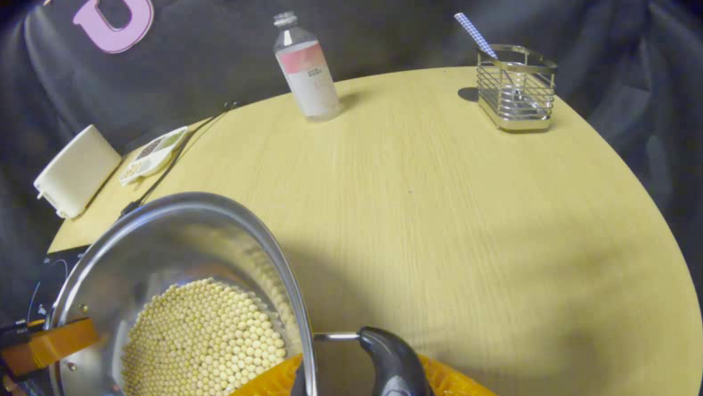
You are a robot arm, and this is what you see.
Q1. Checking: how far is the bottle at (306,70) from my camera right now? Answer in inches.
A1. approx. 14 inches

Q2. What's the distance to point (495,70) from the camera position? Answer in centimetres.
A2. approx. 30 centimetres

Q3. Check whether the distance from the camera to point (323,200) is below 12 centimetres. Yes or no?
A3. no

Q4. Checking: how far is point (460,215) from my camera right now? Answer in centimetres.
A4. approx. 24 centimetres

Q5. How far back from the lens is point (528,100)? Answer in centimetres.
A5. approx. 28 centimetres

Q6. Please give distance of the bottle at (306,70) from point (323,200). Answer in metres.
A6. approx. 0.21 metres

